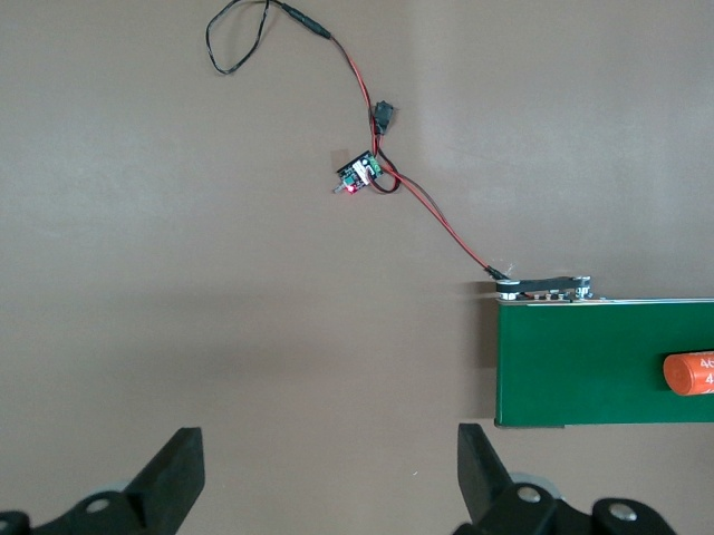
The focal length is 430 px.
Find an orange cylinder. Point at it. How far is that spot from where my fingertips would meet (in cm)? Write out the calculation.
Where the fingertips would meet: at (333, 435), depth ≈ 16.4 cm
Orange cylinder: at (687, 370), depth ≈ 47.3 cm
Forward = object depth - fingertip depth = 47.3 - 16.4 = 30.9 cm
Right of the fingertips ≈ 37.2 cm
Down from the fingertips ≈ 4.6 cm
Total distance = sqrt(forward^2 + right^2 + down^2) = sqrt(30.9^2 + 37.2^2 + 4.6^2) = 48.6 cm
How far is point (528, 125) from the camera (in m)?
0.544
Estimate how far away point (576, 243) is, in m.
0.561
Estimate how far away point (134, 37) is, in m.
0.538
